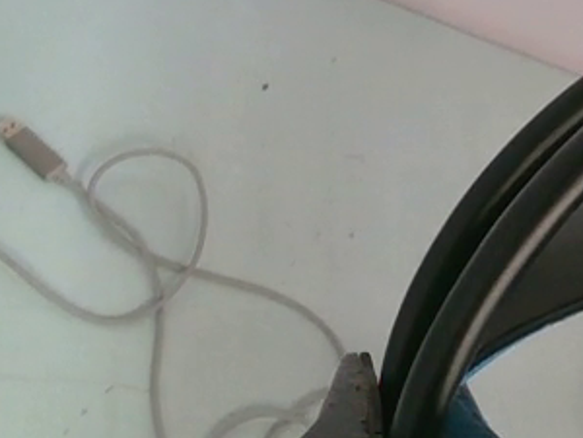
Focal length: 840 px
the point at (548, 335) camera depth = 66.6 cm
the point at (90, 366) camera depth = 52.3 cm
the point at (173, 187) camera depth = 60.0 cm
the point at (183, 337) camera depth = 55.2 cm
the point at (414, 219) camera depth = 66.8 cm
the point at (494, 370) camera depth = 62.7 cm
